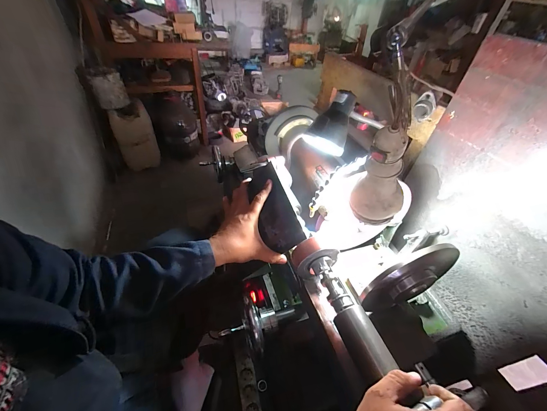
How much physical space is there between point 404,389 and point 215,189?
1.489m

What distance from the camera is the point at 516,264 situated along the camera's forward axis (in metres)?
0.480

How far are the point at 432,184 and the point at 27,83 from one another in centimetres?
137.8

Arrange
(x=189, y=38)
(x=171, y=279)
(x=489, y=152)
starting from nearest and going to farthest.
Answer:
(x=171, y=279) → (x=489, y=152) → (x=189, y=38)

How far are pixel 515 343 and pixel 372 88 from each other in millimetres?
759

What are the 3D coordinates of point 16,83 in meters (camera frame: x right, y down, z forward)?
(-0.887, -0.418, 0.837)

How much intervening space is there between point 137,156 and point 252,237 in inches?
58.79

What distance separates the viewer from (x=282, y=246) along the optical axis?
0.456 m

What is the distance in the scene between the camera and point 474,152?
1.719 feet

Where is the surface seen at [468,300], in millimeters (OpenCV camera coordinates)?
(463, 226, 578)

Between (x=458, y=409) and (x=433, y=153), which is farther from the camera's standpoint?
(x=433, y=153)

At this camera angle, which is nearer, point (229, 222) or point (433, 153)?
point (229, 222)

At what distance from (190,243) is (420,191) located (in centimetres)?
60.5

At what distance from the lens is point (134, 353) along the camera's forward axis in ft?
1.276

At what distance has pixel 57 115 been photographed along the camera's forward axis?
39.85 inches

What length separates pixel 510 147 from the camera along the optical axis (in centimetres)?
46.4

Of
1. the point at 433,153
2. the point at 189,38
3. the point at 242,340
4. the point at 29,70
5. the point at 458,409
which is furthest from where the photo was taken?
the point at 189,38

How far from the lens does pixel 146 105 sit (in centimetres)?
168.5

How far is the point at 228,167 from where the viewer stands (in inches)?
34.63

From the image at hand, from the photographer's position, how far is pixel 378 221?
14.04 inches

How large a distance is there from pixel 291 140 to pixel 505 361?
0.713 meters

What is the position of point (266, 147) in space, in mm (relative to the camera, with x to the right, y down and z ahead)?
(-23, -181, 756)
